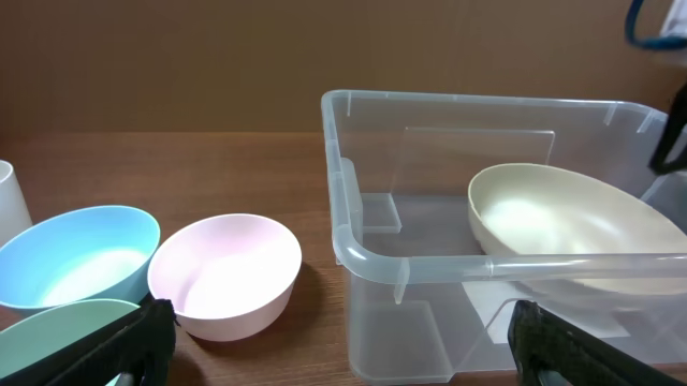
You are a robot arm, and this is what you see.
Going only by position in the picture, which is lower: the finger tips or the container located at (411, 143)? In the picture, the finger tips appear lower than the container located at (411, 143).
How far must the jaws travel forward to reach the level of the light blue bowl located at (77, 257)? 19.5 centimeters.
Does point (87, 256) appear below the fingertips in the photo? No.
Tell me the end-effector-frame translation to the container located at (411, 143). In the end effector's own frame, reaching the container located at (411, 143) takes a move of 7.9 centimeters to the right, 5.5 centimeters down and 32.4 centimeters forward.
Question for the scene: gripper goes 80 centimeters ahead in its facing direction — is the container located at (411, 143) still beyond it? no
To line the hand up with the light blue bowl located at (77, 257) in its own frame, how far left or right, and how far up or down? Move 25.2 centimeters to the left and 12.6 centimeters down.
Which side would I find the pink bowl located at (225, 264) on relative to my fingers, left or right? The pink bowl located at (225, 264)? left.
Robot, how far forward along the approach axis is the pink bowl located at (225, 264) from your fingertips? About 19.6 centimeters, forward only.
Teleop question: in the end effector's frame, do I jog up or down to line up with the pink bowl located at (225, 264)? In the end effector's frame, the vertical direction toward the pink bowl located at (225, 264) is down.
